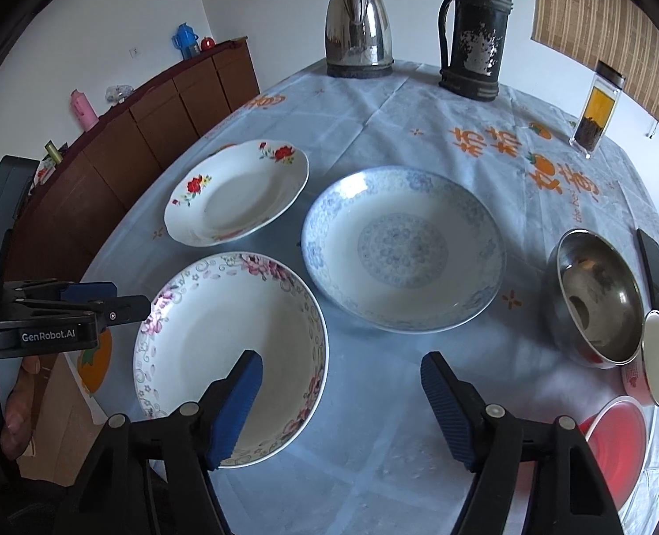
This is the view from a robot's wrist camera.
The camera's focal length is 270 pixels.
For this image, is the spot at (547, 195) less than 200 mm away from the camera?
no
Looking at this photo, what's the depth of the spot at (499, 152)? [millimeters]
320 mm
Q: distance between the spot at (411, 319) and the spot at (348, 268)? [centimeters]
7.0 cm
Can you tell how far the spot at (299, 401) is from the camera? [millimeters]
171 mm
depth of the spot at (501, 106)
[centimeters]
41.3 cm
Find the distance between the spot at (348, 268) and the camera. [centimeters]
23.3 cm
